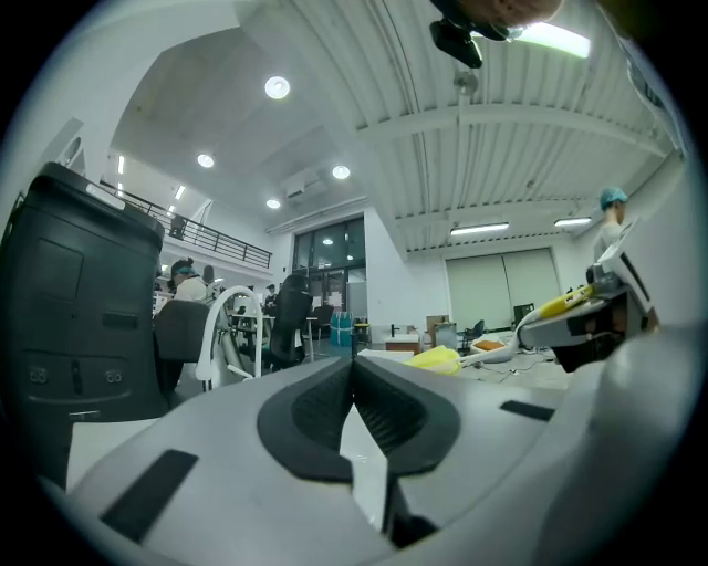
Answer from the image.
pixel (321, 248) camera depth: 6.38 m
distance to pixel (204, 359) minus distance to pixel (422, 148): -1.41 m
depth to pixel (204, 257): 4.13 m
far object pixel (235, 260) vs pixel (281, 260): pixel (281, 260)
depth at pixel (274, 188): 4.77 m
